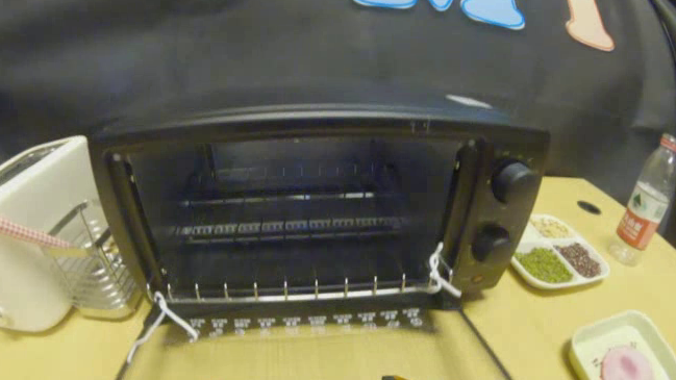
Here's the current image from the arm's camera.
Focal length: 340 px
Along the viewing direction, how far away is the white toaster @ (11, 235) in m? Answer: It's 0.178 m away.
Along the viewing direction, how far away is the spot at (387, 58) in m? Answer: It's 0.499 m away.
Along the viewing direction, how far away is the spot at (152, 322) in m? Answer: It's 0.230 m away.
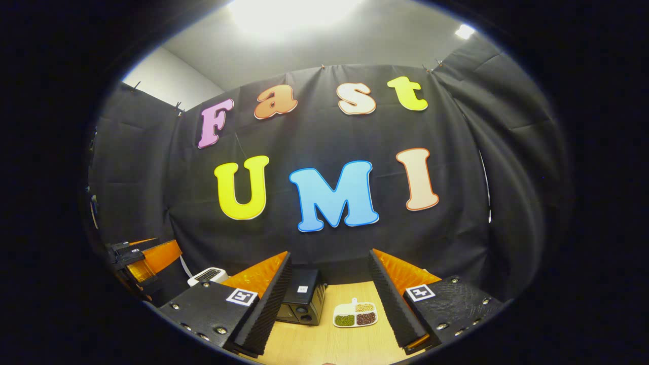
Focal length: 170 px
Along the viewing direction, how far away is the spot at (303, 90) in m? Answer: It's 0.695 m away.
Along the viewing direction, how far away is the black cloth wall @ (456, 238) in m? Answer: It's 0.584 m away.
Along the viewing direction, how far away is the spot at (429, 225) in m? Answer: It's 0.614 m away.
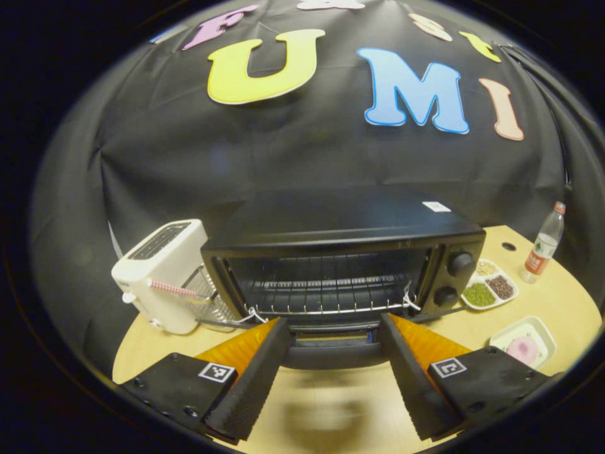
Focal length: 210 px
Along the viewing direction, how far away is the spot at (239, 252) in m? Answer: It's 0.203 m away.
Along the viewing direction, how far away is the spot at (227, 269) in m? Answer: It's 0.231 m away.
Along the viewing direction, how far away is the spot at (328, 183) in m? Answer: It's 0.479 m away.
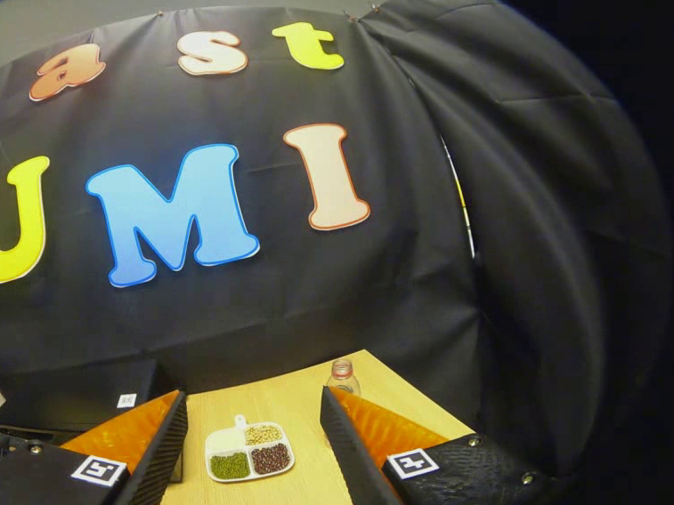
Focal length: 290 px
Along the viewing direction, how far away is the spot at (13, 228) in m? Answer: It's 0.310 m away.
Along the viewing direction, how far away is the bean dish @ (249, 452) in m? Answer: It's 0.370 m away.
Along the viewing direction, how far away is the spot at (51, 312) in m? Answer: It's 0.372 m away.
